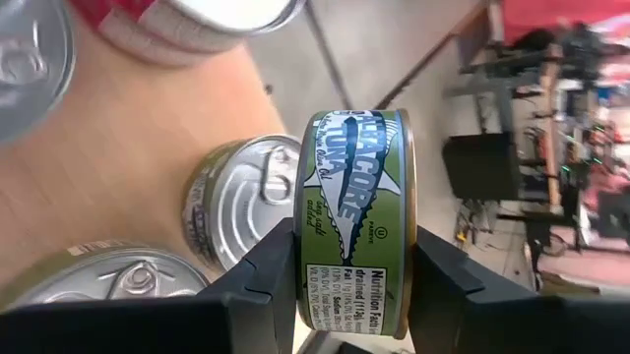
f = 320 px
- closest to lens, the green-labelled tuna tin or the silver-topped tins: the green-labelled tuna tin
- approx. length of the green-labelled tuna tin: 7 centimetres
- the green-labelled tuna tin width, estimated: 3 centimetres
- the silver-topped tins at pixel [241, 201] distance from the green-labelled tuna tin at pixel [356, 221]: 9 centimetres
